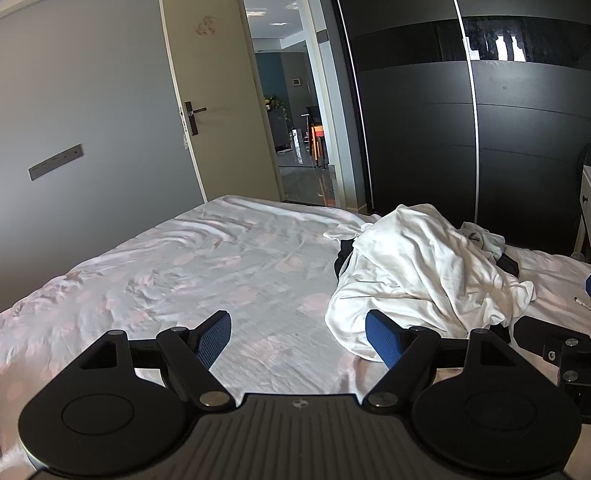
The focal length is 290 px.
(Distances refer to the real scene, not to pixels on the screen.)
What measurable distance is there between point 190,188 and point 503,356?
222.8cm

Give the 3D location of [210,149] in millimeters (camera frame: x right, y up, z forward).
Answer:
(-593, 633, 1868)

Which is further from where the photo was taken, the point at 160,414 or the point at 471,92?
the point at 471,92

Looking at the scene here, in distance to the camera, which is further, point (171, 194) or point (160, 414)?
point (171, 194)

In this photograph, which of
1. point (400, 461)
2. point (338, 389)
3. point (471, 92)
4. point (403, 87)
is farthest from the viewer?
point (403, 87)

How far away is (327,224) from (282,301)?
376mm

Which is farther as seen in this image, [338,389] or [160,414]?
[338,389]

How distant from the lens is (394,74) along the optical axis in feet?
4.574

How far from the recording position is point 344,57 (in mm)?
1551

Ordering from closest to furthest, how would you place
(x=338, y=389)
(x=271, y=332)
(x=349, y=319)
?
1. (x=338, y=389)
2. (x=349, y=319)
3. (x=271, y=332)

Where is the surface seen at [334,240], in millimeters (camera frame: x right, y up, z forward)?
(110, 0, 804)

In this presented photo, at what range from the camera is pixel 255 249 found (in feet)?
2.795

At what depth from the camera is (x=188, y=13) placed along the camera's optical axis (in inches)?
56.70

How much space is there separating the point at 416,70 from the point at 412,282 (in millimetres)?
1418

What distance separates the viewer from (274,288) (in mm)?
654

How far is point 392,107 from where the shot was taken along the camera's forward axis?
5.000ft

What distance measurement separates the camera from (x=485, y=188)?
133.3 cm

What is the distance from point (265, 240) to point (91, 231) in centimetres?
156.8

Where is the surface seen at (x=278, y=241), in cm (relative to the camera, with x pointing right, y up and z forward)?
(-5.1, -0.5, 87.2)

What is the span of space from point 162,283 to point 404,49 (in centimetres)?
163.0

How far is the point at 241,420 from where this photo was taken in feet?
0.170

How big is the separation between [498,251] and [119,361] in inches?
22.52

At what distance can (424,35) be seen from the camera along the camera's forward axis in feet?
3.724
